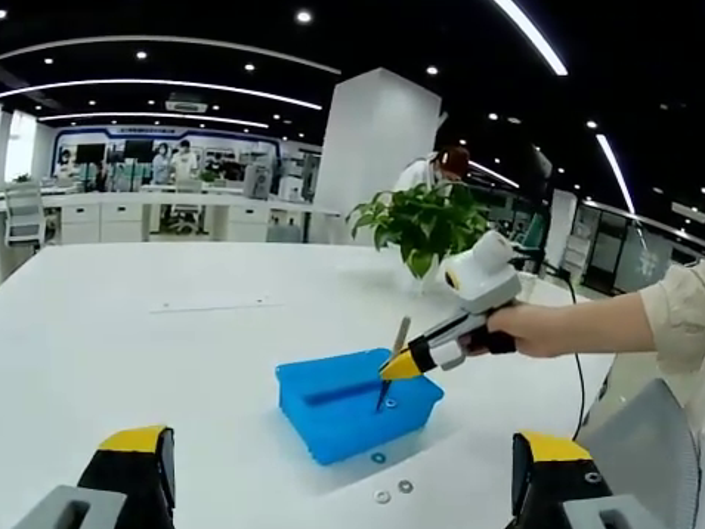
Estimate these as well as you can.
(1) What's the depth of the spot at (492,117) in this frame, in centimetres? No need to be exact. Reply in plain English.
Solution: Seen from the camera, the spot at (492,117) lies at a depth of 364 cm.
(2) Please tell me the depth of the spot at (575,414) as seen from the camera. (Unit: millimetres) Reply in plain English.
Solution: Looking through the camera, the spot at (575,414) is about 375 mm away.
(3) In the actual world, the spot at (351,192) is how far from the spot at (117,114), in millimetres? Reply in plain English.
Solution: The straight-line distance between the spot at (351,192) and the spot at (117,114) is 4632 mm.
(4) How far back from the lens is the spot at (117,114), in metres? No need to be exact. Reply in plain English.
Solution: The depth of the spot at (117,114) is 3.90 m.
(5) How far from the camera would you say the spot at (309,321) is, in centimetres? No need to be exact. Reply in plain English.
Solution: From where the picture was taken, the spot at (309,321) is about 59 cm away.
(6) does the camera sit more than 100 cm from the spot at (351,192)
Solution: Yes.
